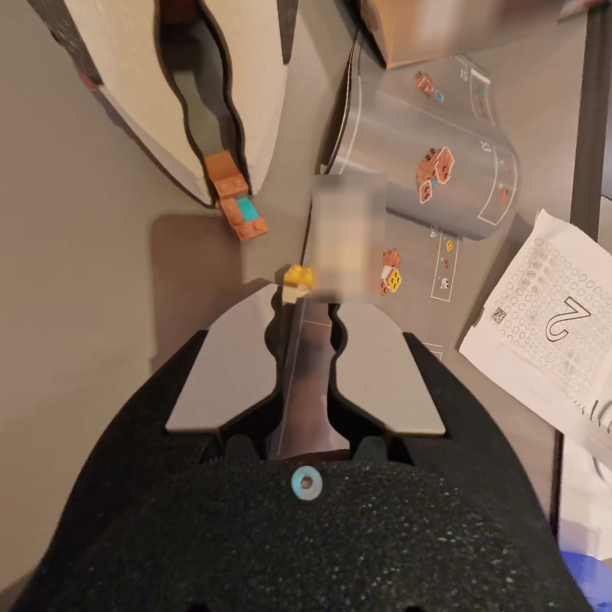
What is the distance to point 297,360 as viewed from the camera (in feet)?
0.529

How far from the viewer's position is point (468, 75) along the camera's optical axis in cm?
21.2

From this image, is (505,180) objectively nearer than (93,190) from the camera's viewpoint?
No

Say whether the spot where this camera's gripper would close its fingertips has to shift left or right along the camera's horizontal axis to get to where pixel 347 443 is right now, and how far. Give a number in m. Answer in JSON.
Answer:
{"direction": "right", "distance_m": 0.028}

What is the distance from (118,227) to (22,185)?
4.2cm

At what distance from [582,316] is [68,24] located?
14.41 inches

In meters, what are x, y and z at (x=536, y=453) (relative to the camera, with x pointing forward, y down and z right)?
(0.232, 0.133, 0.209)

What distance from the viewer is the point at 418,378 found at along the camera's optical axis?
77 mm

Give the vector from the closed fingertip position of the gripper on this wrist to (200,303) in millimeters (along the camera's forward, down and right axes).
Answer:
(3, 8, -60)

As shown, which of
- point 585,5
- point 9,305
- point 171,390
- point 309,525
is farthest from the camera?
point 585,5

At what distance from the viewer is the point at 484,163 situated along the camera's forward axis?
0.164 meters

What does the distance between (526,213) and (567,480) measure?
0.251m

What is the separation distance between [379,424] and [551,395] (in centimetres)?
25.3

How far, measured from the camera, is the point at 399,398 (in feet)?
0.232

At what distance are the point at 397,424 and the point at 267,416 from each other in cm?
3.4

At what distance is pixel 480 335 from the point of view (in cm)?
20.9

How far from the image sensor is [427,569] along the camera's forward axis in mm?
40

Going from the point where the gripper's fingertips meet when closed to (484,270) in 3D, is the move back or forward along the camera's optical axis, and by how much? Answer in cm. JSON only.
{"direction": "forward", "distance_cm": 7.1}

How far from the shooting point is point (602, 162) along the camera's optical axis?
0.907 feet

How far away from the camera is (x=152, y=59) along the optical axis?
91 mm

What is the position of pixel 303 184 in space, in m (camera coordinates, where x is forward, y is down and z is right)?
(0.168, -0.079, -0.002)

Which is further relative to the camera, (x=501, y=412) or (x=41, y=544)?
(x=501, y=412)

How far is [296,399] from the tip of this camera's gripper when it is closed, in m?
0.070

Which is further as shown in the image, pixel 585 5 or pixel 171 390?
pixel 585 5

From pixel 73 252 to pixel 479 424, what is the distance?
181 millimetres

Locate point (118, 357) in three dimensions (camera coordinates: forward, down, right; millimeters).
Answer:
(133, 27, -98)

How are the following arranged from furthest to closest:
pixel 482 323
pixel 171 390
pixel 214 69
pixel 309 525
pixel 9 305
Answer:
pixel 482 323, pixel 214 69, pixel 9 305, pixel 171 390, pixel 309 525
